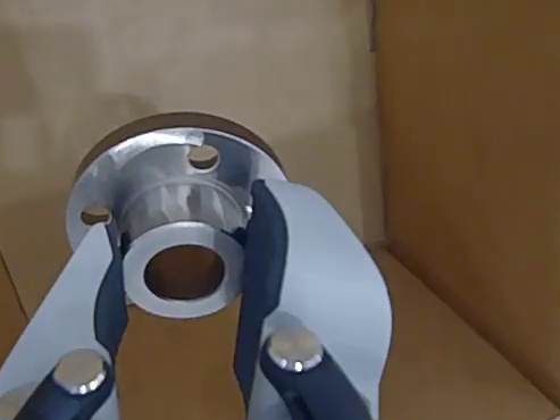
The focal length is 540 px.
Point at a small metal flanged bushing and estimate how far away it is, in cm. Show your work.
Pixel: (175, 179)
Endpoints: (132, 301), (202, 116)
Apparent size = √((202 − 132)² + (301 − 116)²) = 198 px
True size ≈ 4.7 cm
Depth = focal length × true size / apparent size = 540 × 4.7 / 198 = 12.8 cm
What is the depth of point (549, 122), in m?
0.166
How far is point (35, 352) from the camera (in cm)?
9.3
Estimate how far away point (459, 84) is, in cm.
21.2
